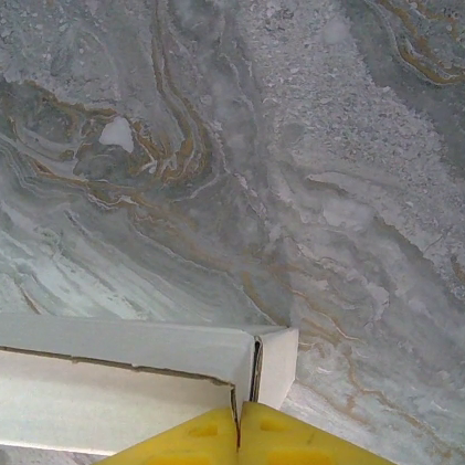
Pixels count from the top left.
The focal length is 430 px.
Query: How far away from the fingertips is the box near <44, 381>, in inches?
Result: roughly 1.9 in
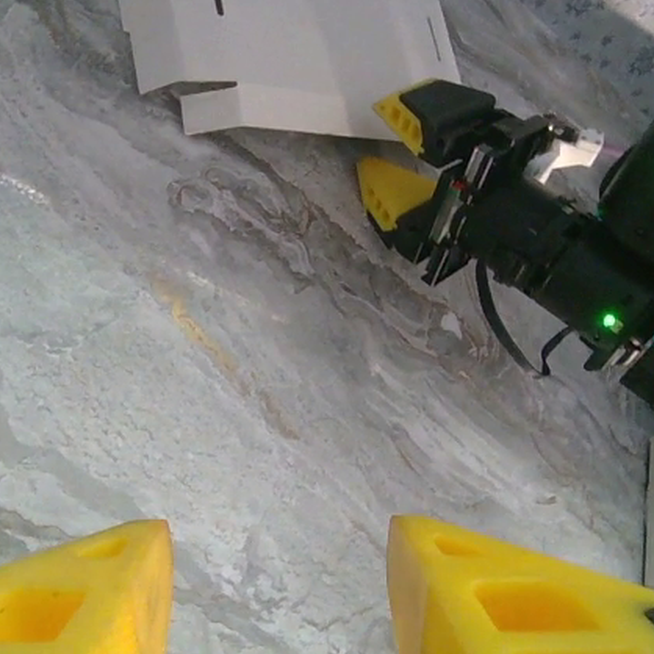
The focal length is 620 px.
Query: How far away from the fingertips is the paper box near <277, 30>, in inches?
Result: roughly 14.7 in
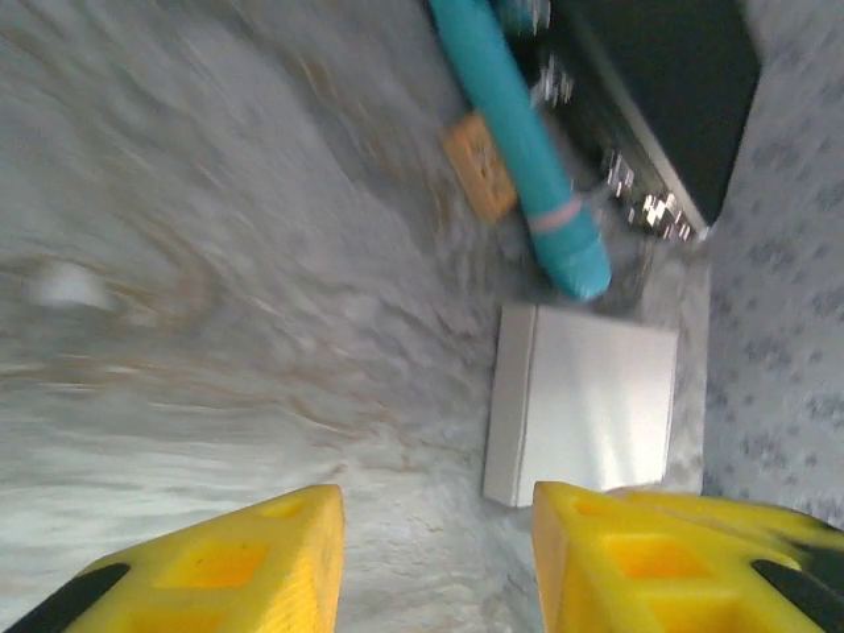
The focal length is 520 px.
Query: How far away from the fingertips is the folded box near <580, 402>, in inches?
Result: roughly 11.6 in
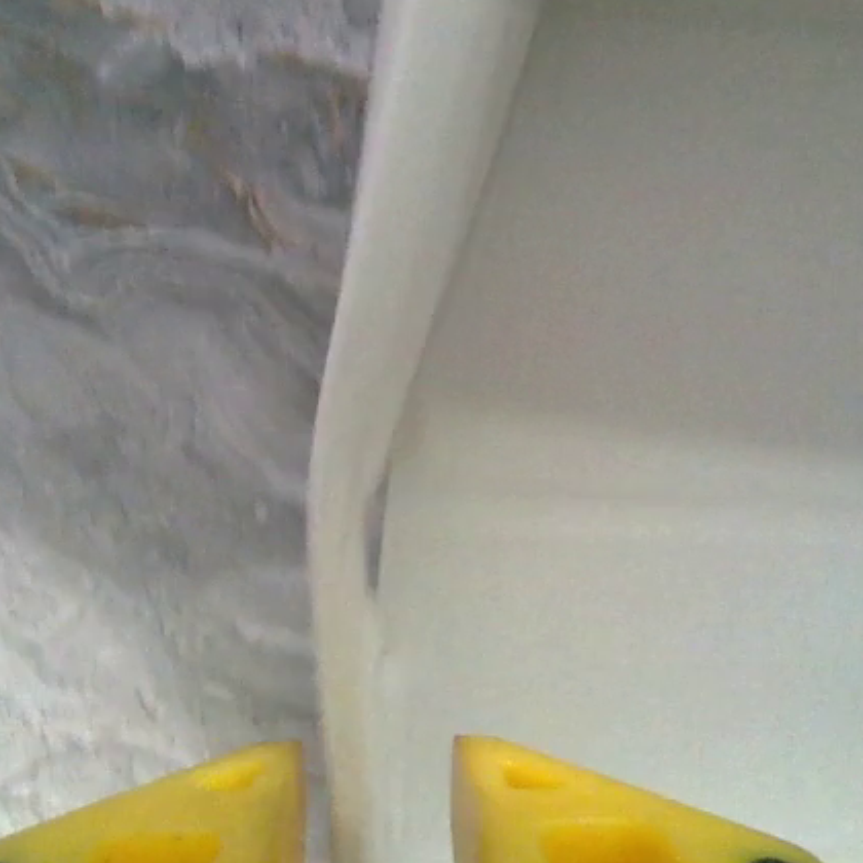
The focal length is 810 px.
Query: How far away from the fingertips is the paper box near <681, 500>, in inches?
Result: roughly 3.1 in
